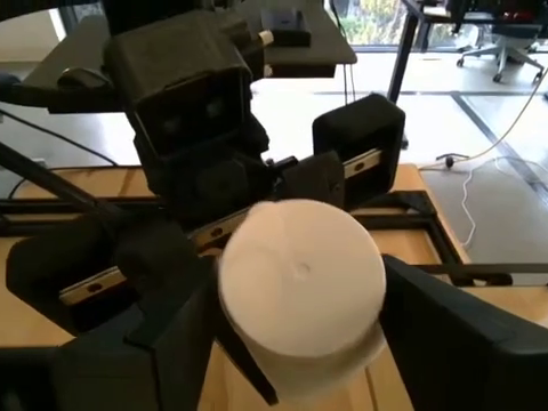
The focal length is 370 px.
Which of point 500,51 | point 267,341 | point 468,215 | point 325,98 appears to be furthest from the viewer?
point 500,51

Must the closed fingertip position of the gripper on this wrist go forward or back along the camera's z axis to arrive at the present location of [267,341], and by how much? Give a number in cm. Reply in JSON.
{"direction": "back", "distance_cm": 2.6}

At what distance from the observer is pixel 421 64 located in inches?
131.50

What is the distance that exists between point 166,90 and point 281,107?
2681 millimetres

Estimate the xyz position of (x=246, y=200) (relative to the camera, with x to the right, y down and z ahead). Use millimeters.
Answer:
(-13, -2, 165)

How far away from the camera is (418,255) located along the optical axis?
0.583 metres

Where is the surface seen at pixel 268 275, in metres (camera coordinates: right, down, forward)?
(-0.001, 0.017, 0.089)

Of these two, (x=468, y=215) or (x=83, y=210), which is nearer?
(x=83, y=210)

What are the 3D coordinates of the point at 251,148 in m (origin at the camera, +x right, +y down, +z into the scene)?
(-0.011, -0.027, 0.179)

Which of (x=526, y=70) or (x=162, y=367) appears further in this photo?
(x=526, y=70)

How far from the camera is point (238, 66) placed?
0.453 ft

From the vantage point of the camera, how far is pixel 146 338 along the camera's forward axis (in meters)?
0.060

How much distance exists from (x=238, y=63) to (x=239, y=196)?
5.6 cm

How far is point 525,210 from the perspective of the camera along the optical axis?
1.948m

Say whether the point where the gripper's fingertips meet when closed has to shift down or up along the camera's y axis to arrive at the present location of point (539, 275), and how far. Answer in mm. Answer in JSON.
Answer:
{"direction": "down", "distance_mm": 50}

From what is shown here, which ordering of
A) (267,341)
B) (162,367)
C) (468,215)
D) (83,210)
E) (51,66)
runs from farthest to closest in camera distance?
(468,215) > (51,66) > (83,210) > (267,341) > (162,367)

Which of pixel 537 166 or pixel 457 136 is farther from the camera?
pixel 457 136

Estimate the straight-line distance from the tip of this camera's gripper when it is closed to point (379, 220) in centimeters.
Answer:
54.3

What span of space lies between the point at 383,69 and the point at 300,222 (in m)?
3.452

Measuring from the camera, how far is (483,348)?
62mm

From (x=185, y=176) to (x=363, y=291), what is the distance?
9.7cm

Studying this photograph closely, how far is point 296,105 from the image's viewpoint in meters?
2.758

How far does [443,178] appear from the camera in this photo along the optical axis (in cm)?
212.5

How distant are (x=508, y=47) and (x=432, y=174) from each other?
73.38 inches

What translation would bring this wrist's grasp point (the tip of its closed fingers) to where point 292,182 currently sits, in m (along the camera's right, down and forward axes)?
(0.001, -0.030, 0.066)

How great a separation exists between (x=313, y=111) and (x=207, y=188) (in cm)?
263.9

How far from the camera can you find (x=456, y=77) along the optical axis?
3156 millimetres
